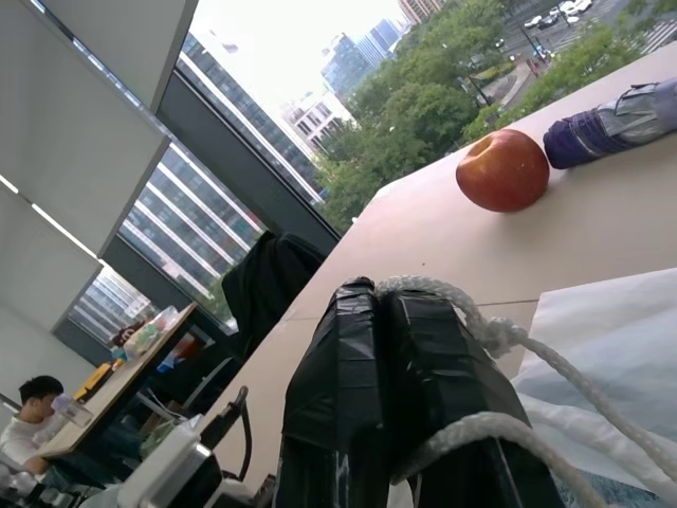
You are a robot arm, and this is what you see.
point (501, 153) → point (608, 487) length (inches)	12.2
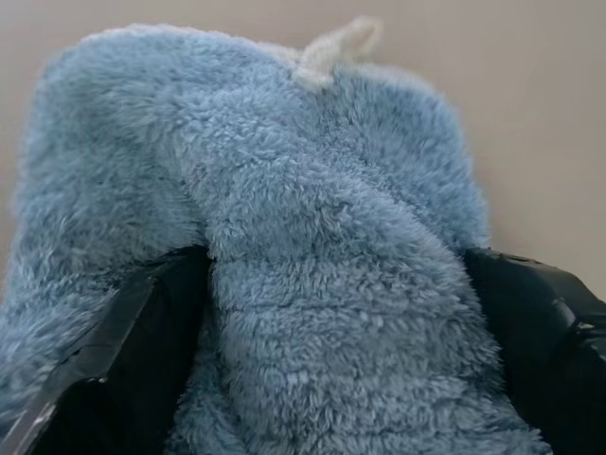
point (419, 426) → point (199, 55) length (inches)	3.7
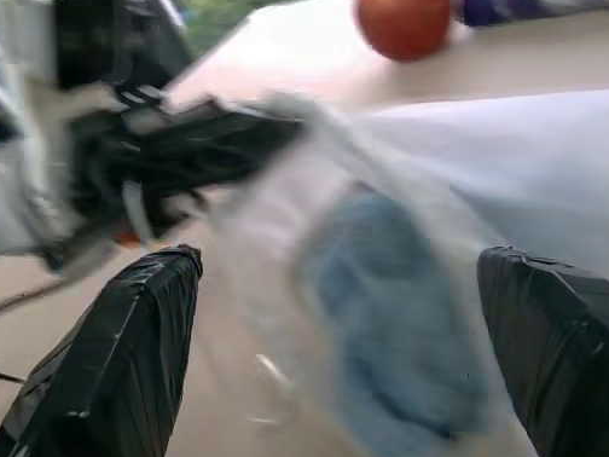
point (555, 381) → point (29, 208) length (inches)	9.6
